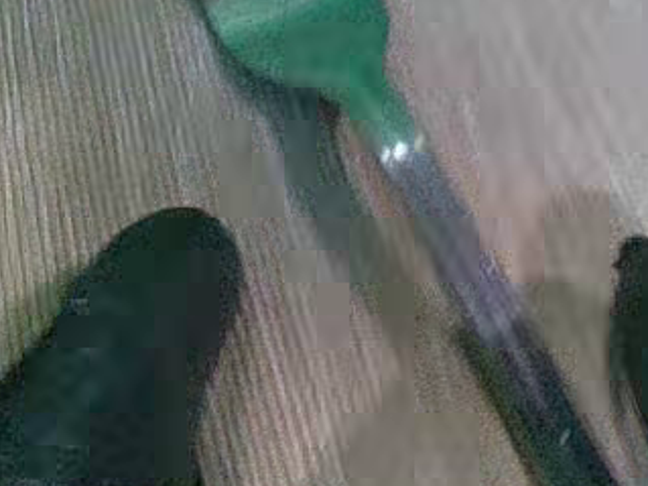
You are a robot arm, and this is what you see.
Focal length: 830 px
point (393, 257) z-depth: 11.4 cm
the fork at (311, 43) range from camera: 11.8 cm
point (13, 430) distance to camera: 6.4 cm
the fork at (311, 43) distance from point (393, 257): 3.3 cm
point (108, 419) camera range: 6.6 cm
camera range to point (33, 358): 7.1 cm
